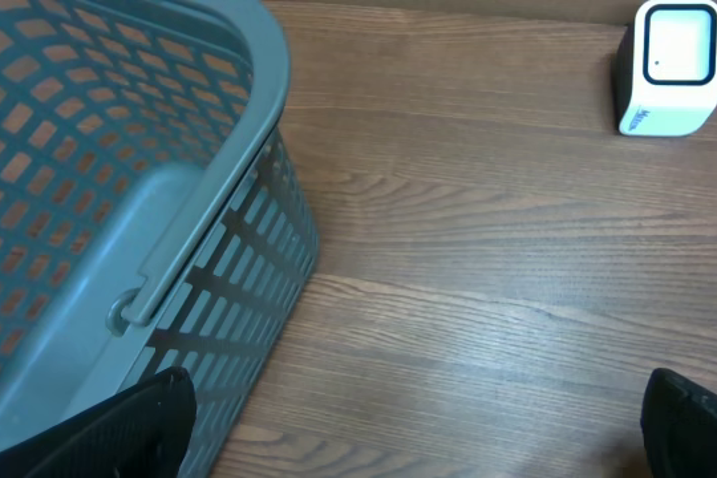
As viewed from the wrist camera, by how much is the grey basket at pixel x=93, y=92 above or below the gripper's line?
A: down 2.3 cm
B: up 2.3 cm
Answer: B
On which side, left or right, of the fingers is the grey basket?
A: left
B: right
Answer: A
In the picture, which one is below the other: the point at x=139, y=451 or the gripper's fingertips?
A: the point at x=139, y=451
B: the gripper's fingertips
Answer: A
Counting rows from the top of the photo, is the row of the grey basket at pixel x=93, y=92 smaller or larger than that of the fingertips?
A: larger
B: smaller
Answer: B
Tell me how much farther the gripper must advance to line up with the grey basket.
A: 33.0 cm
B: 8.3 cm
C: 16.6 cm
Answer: A
